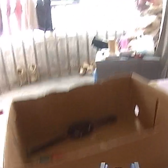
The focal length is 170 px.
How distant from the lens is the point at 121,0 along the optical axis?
2.23 m

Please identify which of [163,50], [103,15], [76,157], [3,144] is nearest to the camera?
[76,157]

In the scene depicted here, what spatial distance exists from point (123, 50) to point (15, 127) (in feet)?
4.40

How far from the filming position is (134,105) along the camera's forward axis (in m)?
0.42

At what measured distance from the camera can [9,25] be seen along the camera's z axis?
5.339 feet

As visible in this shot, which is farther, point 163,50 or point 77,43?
point 77,43

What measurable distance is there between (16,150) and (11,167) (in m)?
0.07

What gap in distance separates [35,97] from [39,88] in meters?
1.79

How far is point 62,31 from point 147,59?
4.268ft

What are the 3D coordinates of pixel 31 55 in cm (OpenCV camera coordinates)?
(-69.7, -40.1, 221.7)

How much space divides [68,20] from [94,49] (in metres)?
0.57

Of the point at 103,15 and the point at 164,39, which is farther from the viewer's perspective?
the point at 103,15

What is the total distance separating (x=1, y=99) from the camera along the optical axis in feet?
6.47

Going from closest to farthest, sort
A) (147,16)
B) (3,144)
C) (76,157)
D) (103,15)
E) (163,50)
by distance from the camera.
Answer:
(76,157), (3,144), (163,50), (147,16), (103,15)

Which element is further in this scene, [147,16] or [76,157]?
[147,16]

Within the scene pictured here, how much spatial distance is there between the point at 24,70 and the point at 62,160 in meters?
2.23

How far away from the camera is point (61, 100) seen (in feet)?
1.26

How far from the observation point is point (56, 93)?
14.86 inches

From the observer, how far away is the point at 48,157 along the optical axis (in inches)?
12.87

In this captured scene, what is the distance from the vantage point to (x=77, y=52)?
2.40 metres

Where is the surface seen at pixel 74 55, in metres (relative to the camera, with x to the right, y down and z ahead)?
(-0.134, -0.399, 2.410)

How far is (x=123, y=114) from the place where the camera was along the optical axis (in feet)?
1.44

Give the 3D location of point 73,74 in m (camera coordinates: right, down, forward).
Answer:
(-0.155, -0.144, 2.457)
